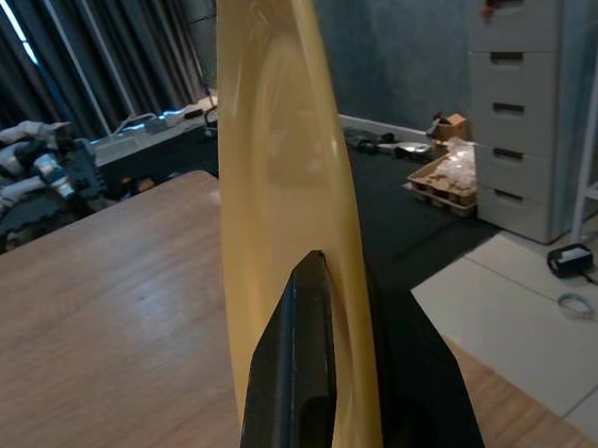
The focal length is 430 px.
**What is the depth value of the point at (74, 237), in centimeters? Roughly is fine. Tell me briefly.**
I'd say 48 centimeters.

**Let me know the depth of the point at (74, 238). Give it in centimeters. Roughly is fine. Tell me briefly.**
That's 48 centimeters.

**What is the depth value of the point at (15, 335), in centimeters? Roughly is fine. Tell me briefly.**
The camera is 34 centimeters from the point at (15, 335).

